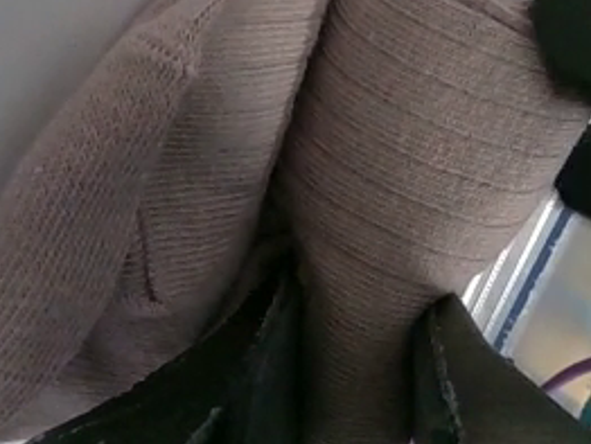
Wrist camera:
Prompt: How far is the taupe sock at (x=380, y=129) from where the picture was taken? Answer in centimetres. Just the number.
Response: 11.5

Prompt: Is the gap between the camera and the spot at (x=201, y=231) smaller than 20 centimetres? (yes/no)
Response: Yes

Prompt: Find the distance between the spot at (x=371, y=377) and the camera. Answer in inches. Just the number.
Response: 5.1

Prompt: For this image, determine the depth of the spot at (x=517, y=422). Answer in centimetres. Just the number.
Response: 8.2

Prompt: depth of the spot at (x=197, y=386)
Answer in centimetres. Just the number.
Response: 9.4

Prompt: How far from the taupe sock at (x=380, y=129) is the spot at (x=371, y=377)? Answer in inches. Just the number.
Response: 1.5

